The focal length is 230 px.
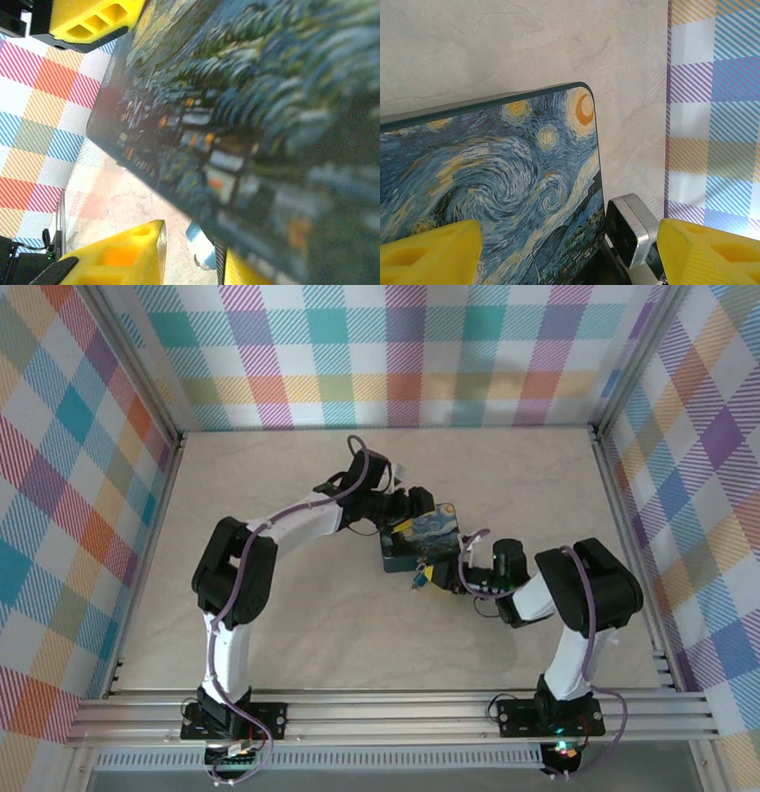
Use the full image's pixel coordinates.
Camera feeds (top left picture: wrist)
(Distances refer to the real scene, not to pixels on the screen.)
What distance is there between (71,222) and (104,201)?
7.46 inches

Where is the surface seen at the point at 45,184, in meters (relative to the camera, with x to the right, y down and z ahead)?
(-0.425, 0.125, 0.693)

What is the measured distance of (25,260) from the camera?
0.410 m

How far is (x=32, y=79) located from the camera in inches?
24.64

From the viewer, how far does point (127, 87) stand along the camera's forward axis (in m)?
0.113

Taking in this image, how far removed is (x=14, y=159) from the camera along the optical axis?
0.642m

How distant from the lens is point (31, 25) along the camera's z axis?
12.3 cm

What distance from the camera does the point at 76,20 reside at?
11.2 cm

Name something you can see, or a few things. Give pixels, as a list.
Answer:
- padlock (202,245)

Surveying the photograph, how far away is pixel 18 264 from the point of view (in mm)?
401

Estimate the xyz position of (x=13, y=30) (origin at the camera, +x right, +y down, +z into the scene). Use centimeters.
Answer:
(-9.6, -6.2, 12.8)

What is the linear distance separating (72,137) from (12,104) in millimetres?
169

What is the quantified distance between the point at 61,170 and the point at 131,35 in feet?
2.263

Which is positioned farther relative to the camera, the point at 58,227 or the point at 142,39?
the point at 58,227

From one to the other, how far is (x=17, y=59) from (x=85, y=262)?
0.726 m

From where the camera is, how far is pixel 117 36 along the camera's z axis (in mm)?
129

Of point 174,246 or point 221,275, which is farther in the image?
point 174,246
